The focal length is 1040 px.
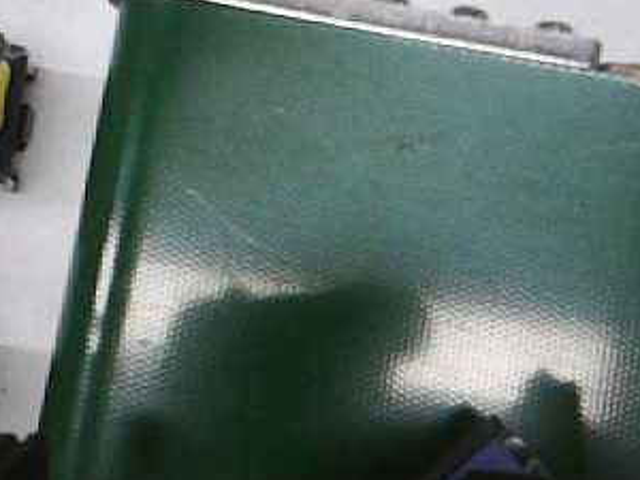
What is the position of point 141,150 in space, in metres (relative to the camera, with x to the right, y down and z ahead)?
(-0.028, -0.014, 0.169)

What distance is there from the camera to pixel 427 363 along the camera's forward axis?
0.17 m

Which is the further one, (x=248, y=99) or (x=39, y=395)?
(x=39, y=395)

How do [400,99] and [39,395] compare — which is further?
[39,395]

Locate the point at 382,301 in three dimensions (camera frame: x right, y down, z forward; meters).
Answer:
(0.010, 0.010, 0.166)

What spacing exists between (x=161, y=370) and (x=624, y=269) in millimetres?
75

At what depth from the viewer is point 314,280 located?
16.6 centimetres

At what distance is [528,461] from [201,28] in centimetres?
8.5

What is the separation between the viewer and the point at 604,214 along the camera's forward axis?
0.17 meters

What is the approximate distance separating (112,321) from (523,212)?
0.07 metres

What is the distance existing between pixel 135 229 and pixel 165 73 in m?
0.03

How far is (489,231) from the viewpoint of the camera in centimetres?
16.6

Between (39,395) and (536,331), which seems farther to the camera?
(39,395)

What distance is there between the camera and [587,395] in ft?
0.54

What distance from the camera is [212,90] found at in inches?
6.64

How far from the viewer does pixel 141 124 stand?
0.17 metres

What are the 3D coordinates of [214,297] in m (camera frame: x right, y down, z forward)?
(-0.017, 0.009, 0.166)

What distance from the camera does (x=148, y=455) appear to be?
16.4cm

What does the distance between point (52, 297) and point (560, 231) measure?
0.12 metres

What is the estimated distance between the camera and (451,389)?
0.539 feet
